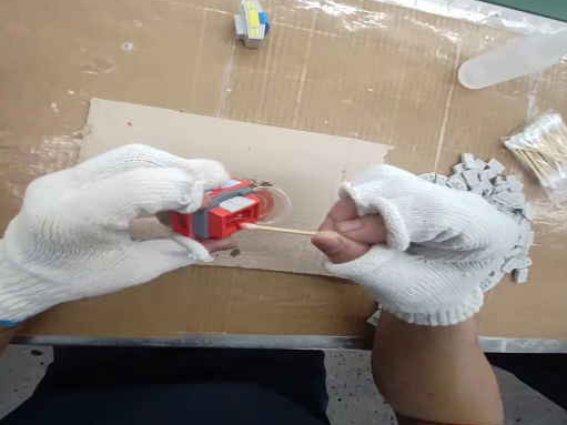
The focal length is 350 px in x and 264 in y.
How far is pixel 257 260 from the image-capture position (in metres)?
0.288

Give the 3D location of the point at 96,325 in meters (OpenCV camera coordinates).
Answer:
(-0.145, 0.116, 0.265)

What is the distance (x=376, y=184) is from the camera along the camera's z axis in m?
0.164

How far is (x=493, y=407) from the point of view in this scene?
0.311m

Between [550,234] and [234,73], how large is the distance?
36.9 centimetres

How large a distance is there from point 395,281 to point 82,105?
0.825 ft

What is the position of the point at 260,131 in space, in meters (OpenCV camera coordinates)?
(-0.019, -0.086, 0.274)

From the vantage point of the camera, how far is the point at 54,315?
10.01 inches

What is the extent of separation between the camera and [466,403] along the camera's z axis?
292mm

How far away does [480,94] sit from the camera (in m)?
0.332

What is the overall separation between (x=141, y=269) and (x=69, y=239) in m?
0.046

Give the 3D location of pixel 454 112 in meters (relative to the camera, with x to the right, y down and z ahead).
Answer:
(0.154, -0.121, 0.327)

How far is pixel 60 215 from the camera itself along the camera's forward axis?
0.128m

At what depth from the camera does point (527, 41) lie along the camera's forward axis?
26.8cm

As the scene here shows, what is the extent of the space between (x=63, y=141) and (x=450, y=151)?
327mm

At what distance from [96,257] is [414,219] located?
0.466ft

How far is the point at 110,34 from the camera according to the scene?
22.9cm

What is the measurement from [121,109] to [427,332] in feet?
0.954
